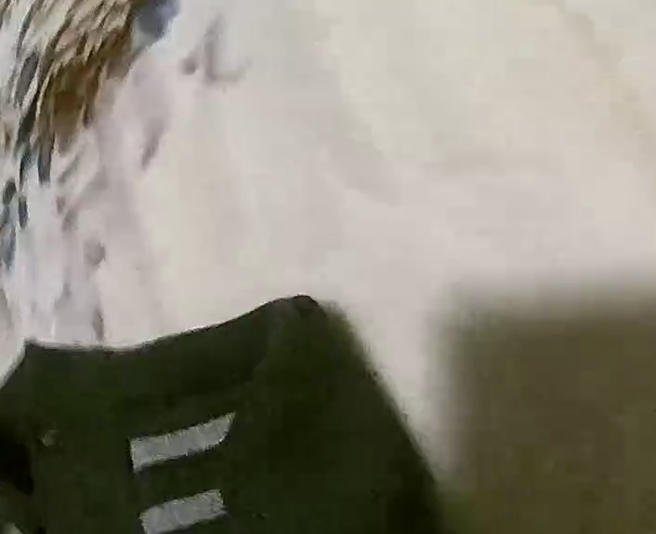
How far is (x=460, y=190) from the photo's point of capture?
0.351 ft

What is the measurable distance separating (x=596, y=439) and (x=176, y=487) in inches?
3.85

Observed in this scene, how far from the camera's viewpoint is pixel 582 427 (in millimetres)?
86

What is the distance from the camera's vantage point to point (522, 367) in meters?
0.095

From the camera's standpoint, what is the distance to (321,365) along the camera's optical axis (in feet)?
0.385

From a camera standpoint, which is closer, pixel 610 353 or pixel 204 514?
pixel 610 353

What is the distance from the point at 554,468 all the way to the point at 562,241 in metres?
0.039

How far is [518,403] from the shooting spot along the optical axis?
0.095 m

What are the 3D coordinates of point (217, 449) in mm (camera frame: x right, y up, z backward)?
(-25, -40, -124)

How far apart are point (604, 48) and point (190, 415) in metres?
0.118

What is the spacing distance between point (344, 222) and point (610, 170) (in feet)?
0.186

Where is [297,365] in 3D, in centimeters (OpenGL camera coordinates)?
(-0.6, -2.0, -11.7)

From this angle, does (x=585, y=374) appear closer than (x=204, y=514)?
Yes

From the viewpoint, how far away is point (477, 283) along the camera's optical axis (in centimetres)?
10.3

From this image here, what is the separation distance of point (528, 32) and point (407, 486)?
0.091m

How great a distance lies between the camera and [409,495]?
0.334ft

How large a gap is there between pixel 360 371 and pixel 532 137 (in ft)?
0.187

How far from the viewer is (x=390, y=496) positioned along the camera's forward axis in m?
0.102

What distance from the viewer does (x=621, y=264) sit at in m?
0.086

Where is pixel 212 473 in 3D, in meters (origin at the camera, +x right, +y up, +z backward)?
(-0.027, -0.046, -0.125)
